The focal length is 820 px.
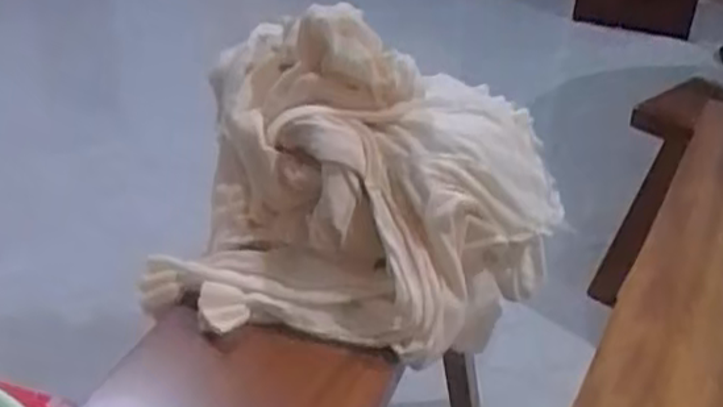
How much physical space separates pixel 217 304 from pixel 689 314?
586 mm

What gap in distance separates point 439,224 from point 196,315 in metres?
0.304

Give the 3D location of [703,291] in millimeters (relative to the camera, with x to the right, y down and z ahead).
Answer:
(241, 62, 566)

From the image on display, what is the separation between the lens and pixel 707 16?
2.511 m

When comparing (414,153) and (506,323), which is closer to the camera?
(414,153)

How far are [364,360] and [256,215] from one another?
9.96 inches

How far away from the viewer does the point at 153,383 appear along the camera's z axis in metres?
0.928

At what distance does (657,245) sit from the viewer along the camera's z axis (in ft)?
2.010

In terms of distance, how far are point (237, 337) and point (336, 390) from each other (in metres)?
0.159

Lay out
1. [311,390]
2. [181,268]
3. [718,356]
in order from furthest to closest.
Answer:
[181,268], [311,390], [718,356]

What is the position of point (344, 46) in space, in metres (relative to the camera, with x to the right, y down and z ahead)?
(-0.021, -0.191, 1.001)

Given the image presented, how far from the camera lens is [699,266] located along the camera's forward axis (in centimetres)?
58.7

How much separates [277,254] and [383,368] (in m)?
0.217

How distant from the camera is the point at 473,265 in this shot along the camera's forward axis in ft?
3.275

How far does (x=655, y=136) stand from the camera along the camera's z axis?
5.201 ft

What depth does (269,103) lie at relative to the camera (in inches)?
40.19

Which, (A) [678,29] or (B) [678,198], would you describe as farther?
(A) [678,29]

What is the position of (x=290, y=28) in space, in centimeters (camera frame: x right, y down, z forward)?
(-9.1, -22.5, 105.8)

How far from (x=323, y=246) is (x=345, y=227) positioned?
0.130 ft

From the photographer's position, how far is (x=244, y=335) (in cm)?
97.5

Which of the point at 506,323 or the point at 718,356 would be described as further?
the point at 506,323

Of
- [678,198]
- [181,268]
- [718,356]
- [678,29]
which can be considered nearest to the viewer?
[718,356]

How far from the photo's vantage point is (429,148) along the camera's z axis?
102.5 cm
